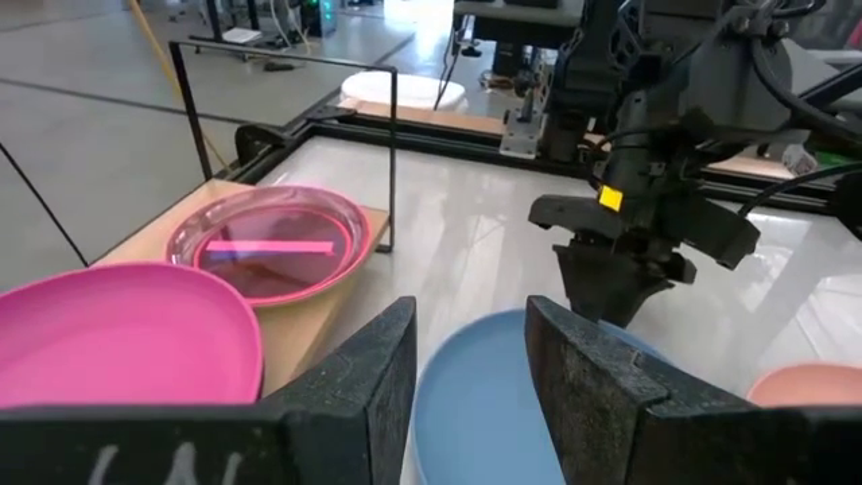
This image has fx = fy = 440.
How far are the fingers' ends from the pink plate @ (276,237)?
29 centimeters
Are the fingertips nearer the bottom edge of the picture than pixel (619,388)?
no
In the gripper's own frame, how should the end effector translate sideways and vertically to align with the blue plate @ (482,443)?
2 centimeters to the right, 16 centimeters down
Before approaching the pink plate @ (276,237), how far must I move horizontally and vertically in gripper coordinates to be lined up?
14 centimeters to the left, 6 centimeters down
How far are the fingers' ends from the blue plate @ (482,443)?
20 centimeters
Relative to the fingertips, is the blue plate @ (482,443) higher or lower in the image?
lower
